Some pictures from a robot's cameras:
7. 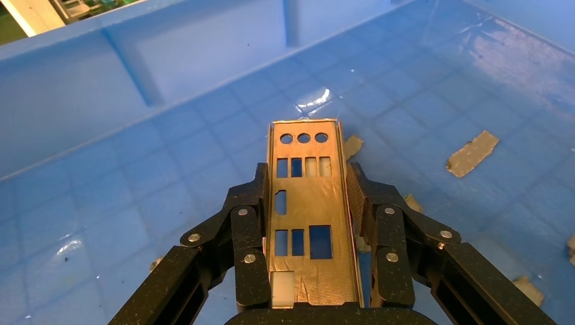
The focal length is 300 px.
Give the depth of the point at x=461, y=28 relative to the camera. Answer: 14.1 inches
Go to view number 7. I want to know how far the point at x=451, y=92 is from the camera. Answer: 11.5 inches
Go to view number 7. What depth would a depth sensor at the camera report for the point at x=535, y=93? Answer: 11.2 inches
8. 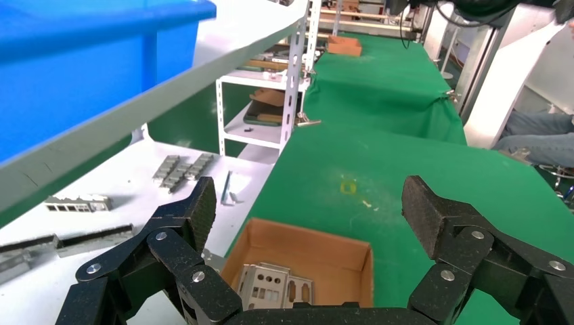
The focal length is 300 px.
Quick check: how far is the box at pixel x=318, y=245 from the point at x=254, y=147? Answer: 69.8 inches
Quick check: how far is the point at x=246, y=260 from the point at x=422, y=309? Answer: 14.8 inches
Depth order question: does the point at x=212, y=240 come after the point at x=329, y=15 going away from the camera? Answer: no
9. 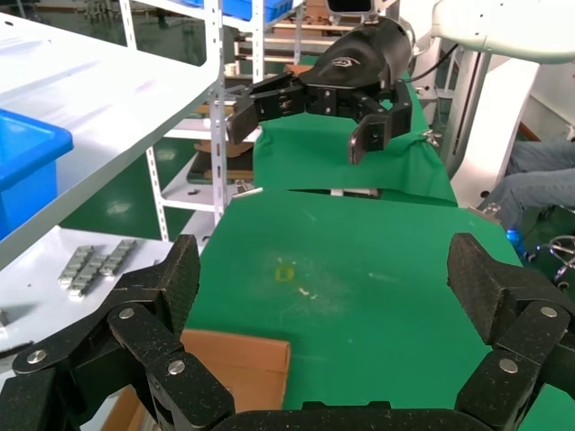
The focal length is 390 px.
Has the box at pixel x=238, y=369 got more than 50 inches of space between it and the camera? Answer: no
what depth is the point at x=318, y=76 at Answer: 13.3 inches
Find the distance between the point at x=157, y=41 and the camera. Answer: 184.9 inches
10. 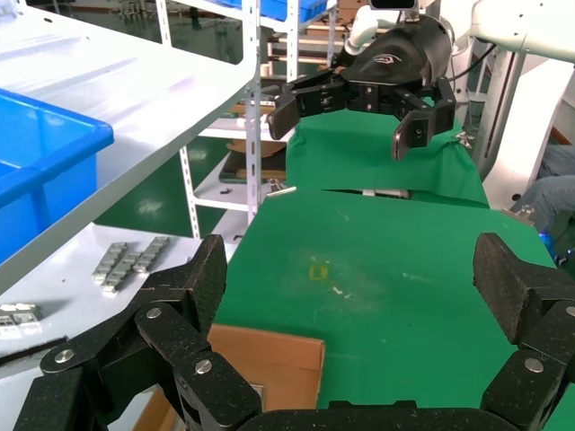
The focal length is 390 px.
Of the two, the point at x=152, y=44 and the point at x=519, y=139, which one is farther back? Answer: the point at x=519, y=139
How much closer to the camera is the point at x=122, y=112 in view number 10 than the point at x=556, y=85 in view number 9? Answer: 102.9 inches
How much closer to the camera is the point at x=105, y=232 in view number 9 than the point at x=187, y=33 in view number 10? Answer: 120.0 inches
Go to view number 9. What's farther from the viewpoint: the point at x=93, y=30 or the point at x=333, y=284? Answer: the point at x=93, y=30
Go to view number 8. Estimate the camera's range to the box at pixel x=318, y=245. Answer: 16.7 inches
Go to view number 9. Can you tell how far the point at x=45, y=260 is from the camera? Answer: 34.7 inches
